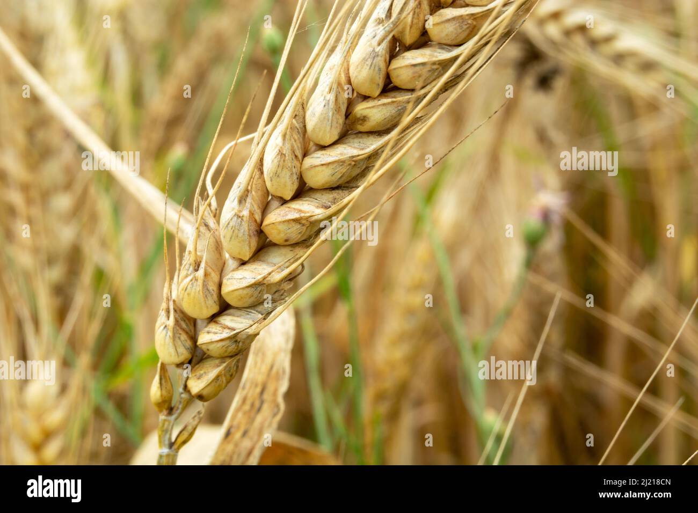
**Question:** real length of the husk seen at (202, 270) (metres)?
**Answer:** 0.010 m end to end.

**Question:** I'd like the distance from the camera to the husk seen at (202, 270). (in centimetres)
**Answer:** 7.4 cm from the camera.

